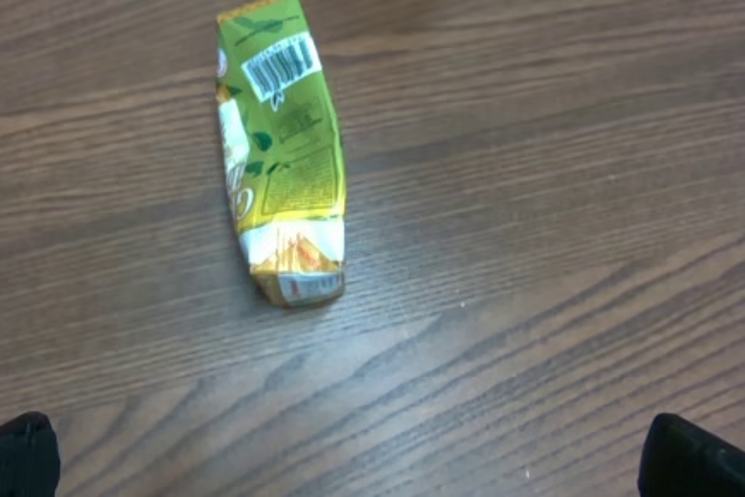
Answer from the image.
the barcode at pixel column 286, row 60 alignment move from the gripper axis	Left by 0.022m, up by 0.039m
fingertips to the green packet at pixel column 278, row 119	0.171m
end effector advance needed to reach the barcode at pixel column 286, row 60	0.180m
